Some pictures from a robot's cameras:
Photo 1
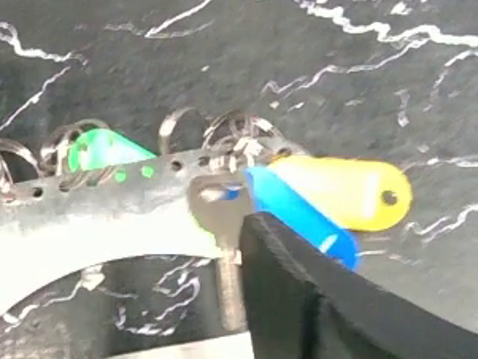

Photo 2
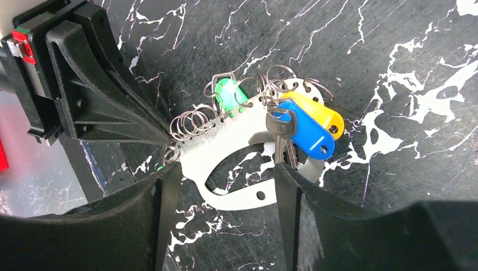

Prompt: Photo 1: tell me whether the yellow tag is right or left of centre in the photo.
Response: right

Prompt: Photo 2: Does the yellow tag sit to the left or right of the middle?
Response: right

